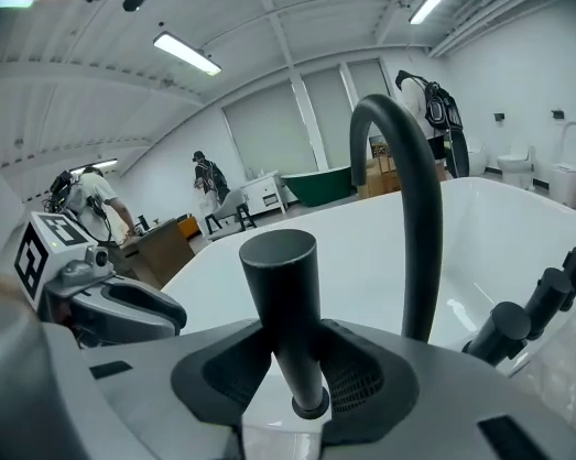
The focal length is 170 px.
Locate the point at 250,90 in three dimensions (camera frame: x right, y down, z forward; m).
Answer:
(-0.839, -3.054, 3.041)

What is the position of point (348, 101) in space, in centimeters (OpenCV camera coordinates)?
(123.7, -271.5, 290.8)

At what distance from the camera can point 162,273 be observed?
50.64 inches

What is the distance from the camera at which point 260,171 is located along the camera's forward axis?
3.772 meters

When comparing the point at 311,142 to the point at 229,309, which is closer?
the point at 229,309

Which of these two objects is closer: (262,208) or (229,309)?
(229,309)

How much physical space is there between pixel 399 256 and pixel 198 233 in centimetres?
495.1

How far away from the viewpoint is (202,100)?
2.974 metres

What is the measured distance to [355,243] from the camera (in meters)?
0.709

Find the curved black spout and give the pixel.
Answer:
[405,184]

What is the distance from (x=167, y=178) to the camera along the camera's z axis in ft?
13.460

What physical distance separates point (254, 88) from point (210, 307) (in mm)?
4207

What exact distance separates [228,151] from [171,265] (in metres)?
3.171

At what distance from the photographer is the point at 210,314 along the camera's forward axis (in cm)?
48.5

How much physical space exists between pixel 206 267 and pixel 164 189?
4985 mm

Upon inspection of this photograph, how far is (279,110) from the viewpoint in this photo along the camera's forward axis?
319.2cm

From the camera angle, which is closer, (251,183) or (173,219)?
(173,219)

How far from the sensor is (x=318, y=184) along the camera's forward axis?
9.632ft
